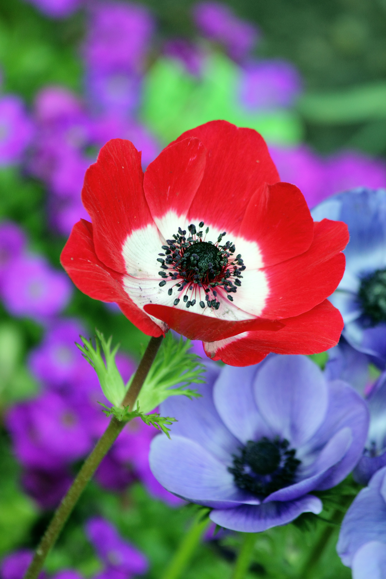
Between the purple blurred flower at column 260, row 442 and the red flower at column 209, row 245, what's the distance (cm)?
Around 5.7 centimetres
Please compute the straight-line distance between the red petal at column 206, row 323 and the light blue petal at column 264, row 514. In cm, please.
Around 5.6 centimetres
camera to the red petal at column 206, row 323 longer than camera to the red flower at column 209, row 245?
No
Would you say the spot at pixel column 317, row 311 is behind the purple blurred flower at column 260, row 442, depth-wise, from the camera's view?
No
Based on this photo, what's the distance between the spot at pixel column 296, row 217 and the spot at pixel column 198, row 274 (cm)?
Around 2.9 centimetres
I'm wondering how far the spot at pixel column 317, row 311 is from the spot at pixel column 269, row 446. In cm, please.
Around 5.1 centimetres
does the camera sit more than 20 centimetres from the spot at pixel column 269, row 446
Yes
